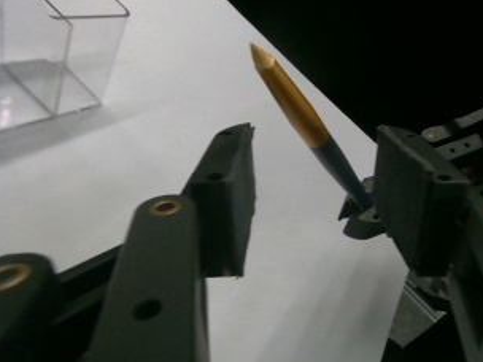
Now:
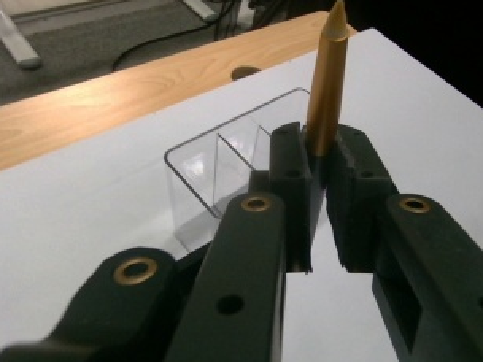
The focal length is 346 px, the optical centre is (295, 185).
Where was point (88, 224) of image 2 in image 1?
out of view
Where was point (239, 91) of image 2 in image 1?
out of view
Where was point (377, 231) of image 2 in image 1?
on the gripper
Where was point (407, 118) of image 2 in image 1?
[228, 60]
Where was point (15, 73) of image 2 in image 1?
out of view
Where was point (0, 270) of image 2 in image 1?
out of view
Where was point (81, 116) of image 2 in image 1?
out of view
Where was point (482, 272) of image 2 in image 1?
on the gripper
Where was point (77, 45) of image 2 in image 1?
out of view
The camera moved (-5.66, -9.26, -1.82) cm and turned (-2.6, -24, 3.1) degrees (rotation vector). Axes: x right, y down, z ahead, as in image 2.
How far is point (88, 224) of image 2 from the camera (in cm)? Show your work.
Match in image 1: out of view, so can't triangulate
Depth ≈ 27.9 cm
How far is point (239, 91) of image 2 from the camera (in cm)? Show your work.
Match in image 1: out of view, so can't triangulate
Depth ≈ 41.2 cm
